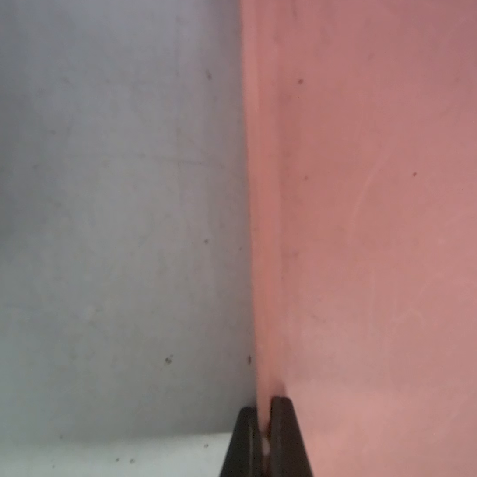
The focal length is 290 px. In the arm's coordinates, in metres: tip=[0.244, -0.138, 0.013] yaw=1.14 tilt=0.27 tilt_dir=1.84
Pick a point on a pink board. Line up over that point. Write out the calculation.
Pink board: at (450, 115)
Where the gripper would land: (243, 414)
Offset right in the image ≈ 0.053 m
Offset up in the image ≈ 0.085 m
Image right, in the arm's axes = (cos(yaw), sin(yaw)) = (cos(1.14), sin(1.14)) = (0.418, 0.909)
Image up, in the arm's axes = (-sin(yaw), cos(yaw)) = (-0.909, 0.418)
Move = offset right × image right + offset up × image up = 0.053 × (0.418, 0.909) + 0.085 × (-0.909, 0.418) = (-0.055, 0.084) m
Goal = tip + move = (0.244, -0.138) + (-0.055, 0.084) = (0.189, -0.054) m
Distance to move = √((-0.055)² + 0.084²) = 0.100 m
Lined up already (within 0.02 m)? 0.100 ≥ 0.02, so no
